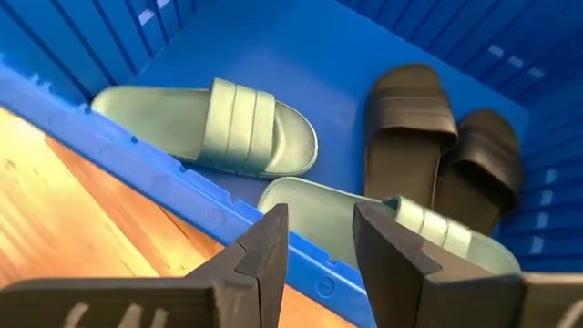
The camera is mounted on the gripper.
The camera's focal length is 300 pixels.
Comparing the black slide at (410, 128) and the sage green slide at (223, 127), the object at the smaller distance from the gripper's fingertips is the sage green slide.
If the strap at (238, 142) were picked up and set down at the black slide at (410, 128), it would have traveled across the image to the right.
